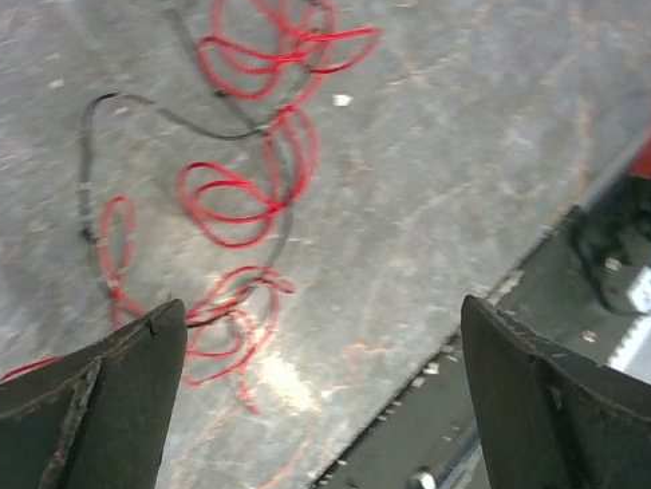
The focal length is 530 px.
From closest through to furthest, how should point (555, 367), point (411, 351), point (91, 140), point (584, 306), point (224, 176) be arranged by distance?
point (555, 367), point (91, 140), point (224, 176), point (411, 351), point (584, 306)

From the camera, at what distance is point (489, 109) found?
0.333 meters

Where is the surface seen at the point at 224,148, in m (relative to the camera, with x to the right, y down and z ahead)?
(-0.047, -0.045, 0.245)

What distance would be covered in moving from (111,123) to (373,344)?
0.168m

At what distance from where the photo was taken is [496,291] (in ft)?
1.086

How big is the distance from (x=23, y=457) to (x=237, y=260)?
0.584ft

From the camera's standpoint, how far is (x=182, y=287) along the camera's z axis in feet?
0.767

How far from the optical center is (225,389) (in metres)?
0.242

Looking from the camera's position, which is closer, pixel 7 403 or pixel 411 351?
pixel 7 403

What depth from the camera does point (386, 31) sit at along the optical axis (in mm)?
294

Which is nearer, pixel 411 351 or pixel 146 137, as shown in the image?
pixel 146 137

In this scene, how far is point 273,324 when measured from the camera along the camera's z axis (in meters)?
0.255

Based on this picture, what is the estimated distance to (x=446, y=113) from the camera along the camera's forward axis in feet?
1.033

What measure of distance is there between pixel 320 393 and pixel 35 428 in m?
0.204

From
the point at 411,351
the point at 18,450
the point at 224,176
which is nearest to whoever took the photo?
the point at 18,450

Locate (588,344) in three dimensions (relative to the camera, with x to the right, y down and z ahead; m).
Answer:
(0.186, 0.071, 0.367)

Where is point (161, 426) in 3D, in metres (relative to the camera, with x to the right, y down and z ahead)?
(-0.040, 0.044, 0.127)

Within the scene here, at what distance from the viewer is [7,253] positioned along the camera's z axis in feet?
0.659

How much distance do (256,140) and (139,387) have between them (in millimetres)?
163

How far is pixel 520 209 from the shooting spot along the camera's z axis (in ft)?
1.131

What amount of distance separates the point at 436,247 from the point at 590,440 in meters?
0.234

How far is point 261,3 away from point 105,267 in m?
0.146

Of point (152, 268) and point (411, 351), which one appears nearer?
point (152, 268)
